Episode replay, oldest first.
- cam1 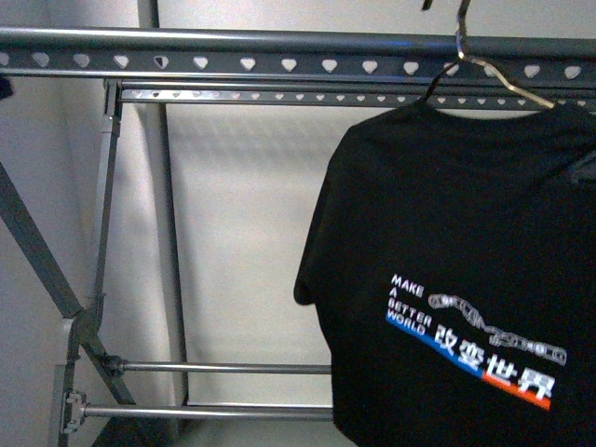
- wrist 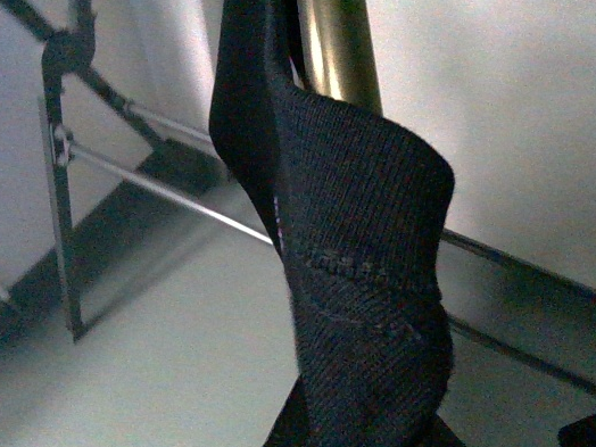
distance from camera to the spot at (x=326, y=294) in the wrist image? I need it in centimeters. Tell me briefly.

Close to 6.6 cm.

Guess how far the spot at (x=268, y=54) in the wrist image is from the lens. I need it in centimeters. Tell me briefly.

Roughly 10.6 cm from the viewpoint.

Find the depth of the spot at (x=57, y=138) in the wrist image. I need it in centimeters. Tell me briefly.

Close to 93.8 cm.

